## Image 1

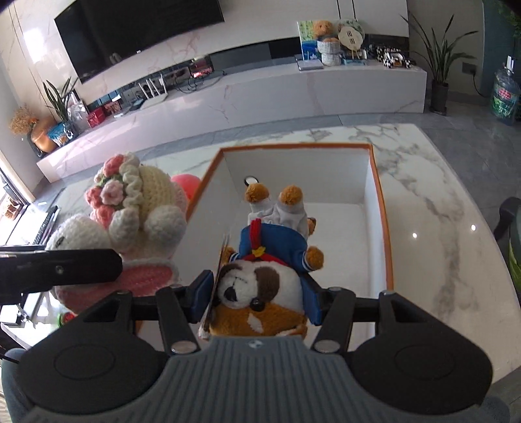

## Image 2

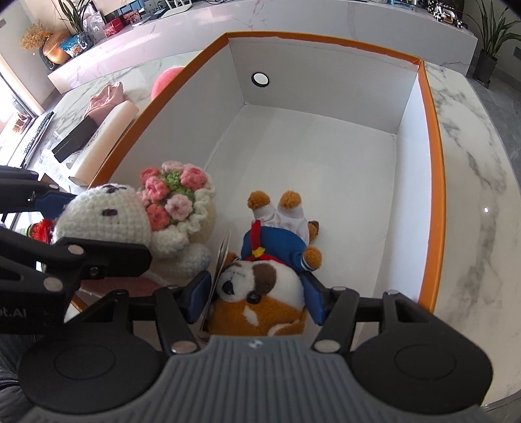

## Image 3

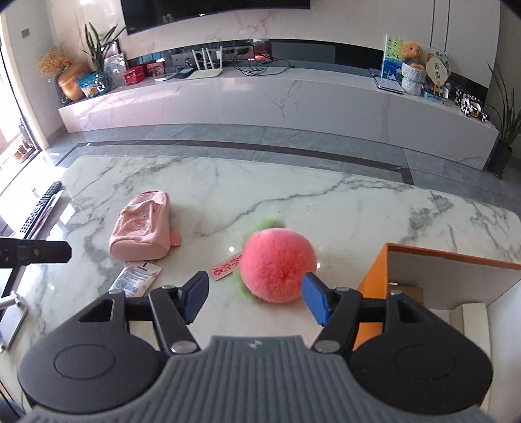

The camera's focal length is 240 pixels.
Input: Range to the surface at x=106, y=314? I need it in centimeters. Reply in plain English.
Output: The surface at x=106, y=314 lies at roughly 7.0 centimeters from the camera.
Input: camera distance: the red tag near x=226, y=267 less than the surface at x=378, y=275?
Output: No
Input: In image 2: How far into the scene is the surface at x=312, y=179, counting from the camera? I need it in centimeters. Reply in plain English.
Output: The depth of the surface at x=312, y=179 is 24.8 centimeters.
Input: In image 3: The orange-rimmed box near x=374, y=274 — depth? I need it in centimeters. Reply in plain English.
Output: The distance from the camera to the orange-rimmed box near x=374, y=274 is 18.6 centimeters.
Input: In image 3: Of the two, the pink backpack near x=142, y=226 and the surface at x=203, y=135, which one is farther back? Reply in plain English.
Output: Between the pink backpack near x=142, y=226 and the surface at x=203, y=135, the greater distance from the camera belongs to the surface at x=203, y=135.
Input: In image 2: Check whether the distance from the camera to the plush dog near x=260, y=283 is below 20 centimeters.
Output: Yes
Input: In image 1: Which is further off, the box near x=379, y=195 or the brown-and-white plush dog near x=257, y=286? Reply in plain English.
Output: Of the box near x=379, y=195 and the brown-and-white plush dog near x=257, y=286, the one with the larger depth is the box.
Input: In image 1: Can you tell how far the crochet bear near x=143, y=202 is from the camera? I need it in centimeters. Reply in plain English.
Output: Seen from the camera, the crochet bear near x=143, y=202 lies at a depth of 13.8 centimeters.
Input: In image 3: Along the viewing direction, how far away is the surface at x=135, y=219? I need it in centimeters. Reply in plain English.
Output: The distance between the lens and the surface at x=135, y=219 is 32.2 centimeters.
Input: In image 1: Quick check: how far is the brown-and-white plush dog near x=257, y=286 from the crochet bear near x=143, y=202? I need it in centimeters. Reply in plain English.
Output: Measured in 3D, the distance from the brown-and-white plush dog near x=257, y=286 to the crochet bear near x=143, y=202 is 8.4 centimeters.
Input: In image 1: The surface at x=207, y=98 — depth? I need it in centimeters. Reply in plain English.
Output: The distance from the camera to the surface at x=207, y=98 is 135.1 centimeters.
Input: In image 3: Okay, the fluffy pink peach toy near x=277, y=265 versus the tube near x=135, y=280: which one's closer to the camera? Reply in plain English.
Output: Comparing the fluffy pink peach toy near x=277, y=265 with the tube near x=135, y=280, the nearer to the camera is the fluffy pink peach toy.
